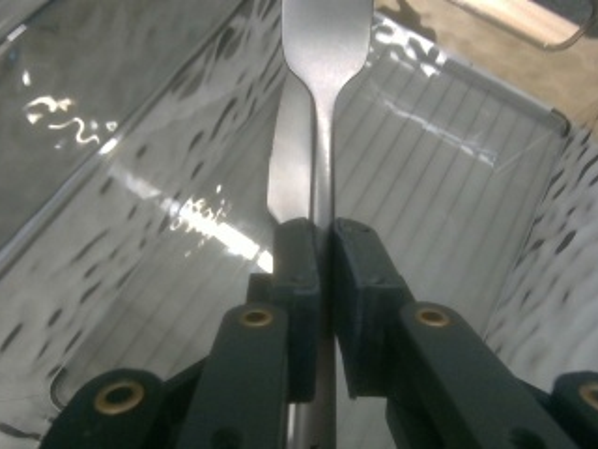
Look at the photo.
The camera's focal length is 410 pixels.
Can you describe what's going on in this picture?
A dark two-fingered gripper is holding a piece of silver metal cutlery upright in the view, with what looks like a knife blade just behind it. Below is a shiny metal container with a ribbed bottom and sides marked with small dark slots. A tan surface shows at the top right.

Camera distance of the point at column 71, row 81? Answer in a sentence.
From where the picture was taken, the point at column 71, row 81 is about 6.0 in away.

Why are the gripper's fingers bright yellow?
The gripper's fingers are actually dark, nearly black, with brass-coloured rings on them.

Tell me the distance from the viewpoint to the point at column 81, row 302. Answer in a sentence.
The point at column 81, row 302 sits 5.8 in from the camera.

Let me know the depth of the point at column 324, row 57. Answer in a sentence.
The camera is separated from the point at column 324, row 57 by 3.6 in.

